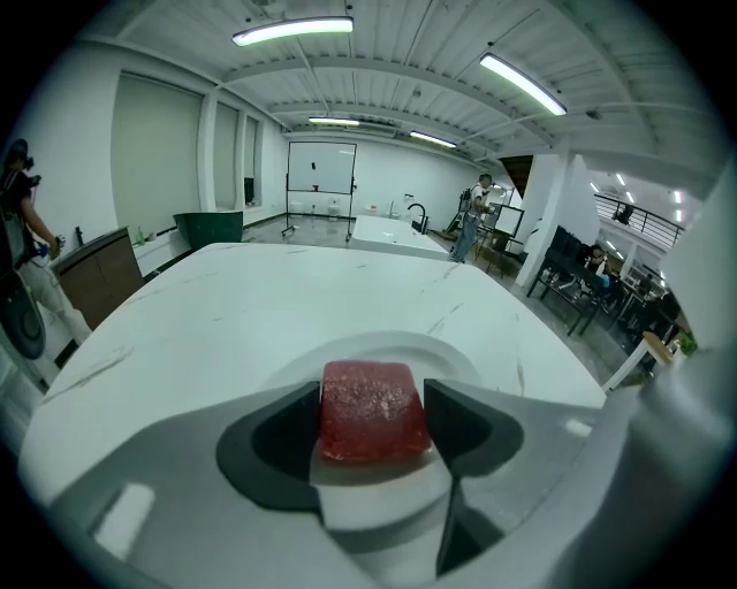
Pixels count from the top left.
Which has more distance from the camera: the white plate at (x=455, y=351) or the spot at (x=515, y=220)?
The spot at (x=515, y=220) sits farther back.
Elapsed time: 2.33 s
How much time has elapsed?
2.33 seconds have elapsed.
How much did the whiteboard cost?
Can't tell from the photo.
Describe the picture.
A fisheye view shows a gripper with dark fingertips around a red block over a white plate on a white table, in a large room with people in the background.
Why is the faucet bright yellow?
The faucet isn't yellow; it's black.
